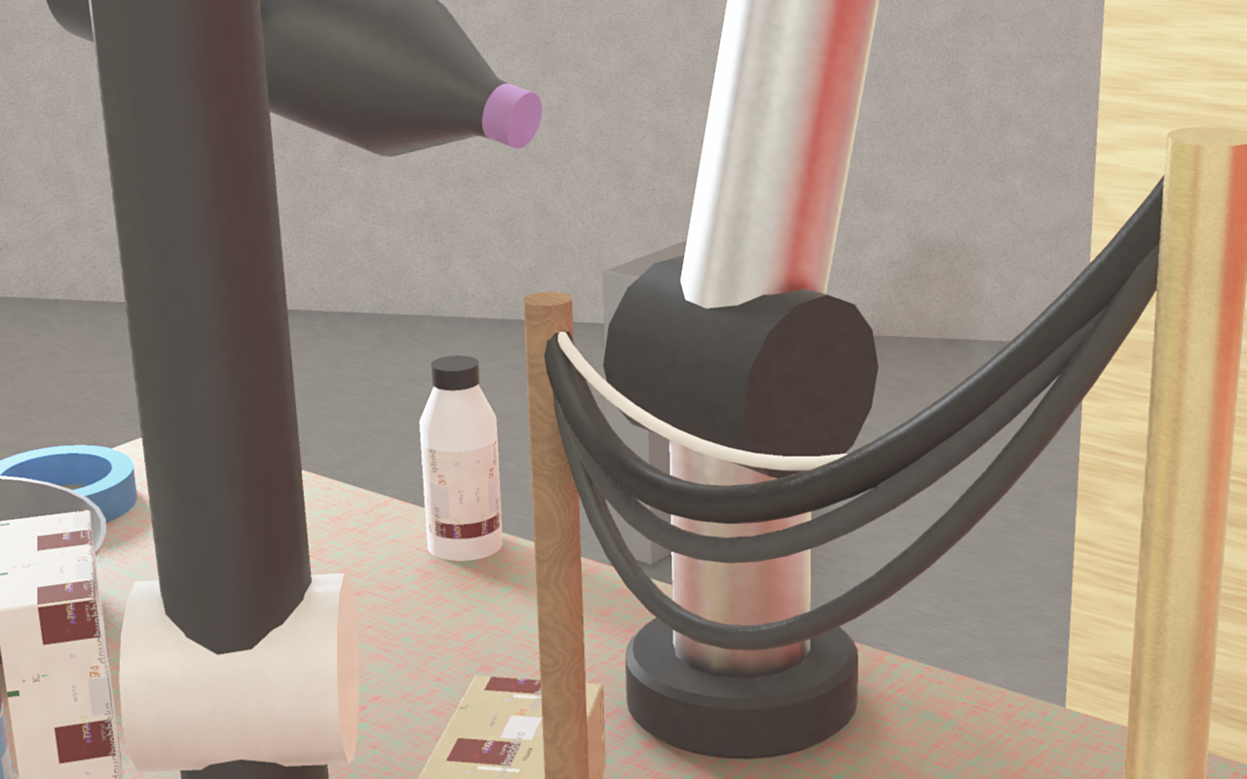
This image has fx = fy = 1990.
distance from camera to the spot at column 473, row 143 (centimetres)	465
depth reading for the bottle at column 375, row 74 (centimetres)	102
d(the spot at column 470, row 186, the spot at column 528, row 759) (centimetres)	387
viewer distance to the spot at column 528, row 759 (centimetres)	89
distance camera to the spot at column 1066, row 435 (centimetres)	396
